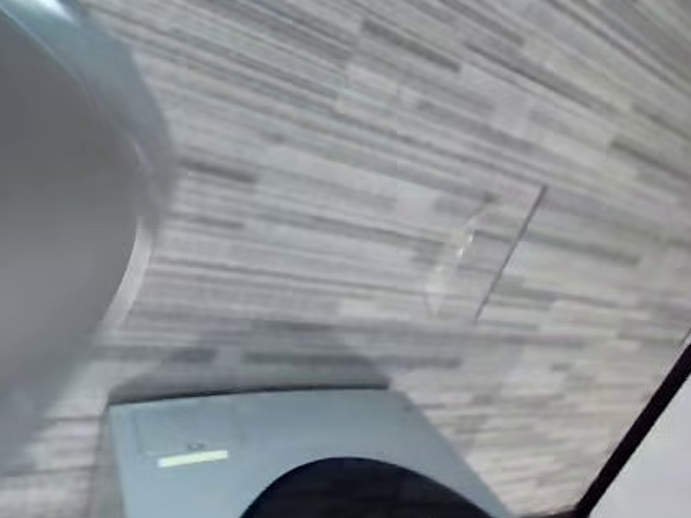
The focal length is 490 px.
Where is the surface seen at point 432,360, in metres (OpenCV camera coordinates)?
(0.170, 0.198, 0.993)

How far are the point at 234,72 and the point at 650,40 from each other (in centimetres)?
80.5

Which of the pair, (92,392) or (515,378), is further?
(515,378)

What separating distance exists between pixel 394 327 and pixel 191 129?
507mm

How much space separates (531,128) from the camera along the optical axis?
903 mm

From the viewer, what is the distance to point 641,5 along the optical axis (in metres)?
0.914

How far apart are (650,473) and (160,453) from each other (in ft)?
5.207

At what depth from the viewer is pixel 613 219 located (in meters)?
1.110

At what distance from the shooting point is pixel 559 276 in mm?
1091

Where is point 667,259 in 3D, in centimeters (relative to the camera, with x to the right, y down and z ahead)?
(78.3, -0.2, 127.4)

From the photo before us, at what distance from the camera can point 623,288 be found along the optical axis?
48.25 inches

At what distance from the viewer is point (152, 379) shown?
2.392 ft

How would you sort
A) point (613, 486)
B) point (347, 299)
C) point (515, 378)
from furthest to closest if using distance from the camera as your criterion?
point (613, 486) > point (515, 378) > point (347, 299)

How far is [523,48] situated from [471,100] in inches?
4.70

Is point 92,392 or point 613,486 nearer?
point 92,392

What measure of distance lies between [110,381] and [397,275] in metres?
0.494

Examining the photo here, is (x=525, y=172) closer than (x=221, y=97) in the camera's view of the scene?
No

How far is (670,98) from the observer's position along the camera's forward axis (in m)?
1.051

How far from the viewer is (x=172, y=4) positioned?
0.548 meters

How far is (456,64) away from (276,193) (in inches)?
13.78

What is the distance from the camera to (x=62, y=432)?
688 millimetres

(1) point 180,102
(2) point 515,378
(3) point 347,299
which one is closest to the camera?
(1) point 180,102

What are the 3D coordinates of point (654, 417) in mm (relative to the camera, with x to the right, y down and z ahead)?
(928, 477, 1575)
